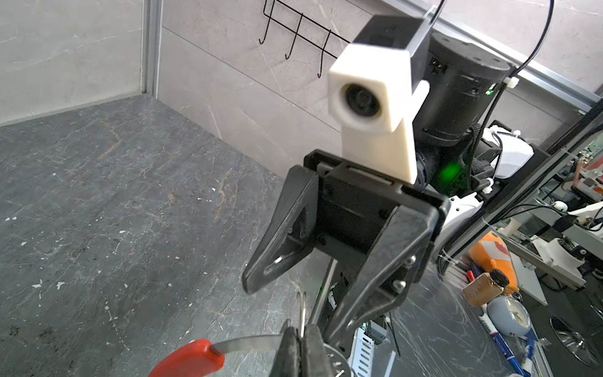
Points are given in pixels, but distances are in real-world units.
- the spot at x=489, y=3 to the spot at x=495, y=0 straight line: 9 millimeters.
- the spot at x=489, y=3 depth from viewpoint: 505 millimeters.
- the spot at x=53, y=182 vs the spot at x=451, y=125 farther: The spot at x=53, y=182.
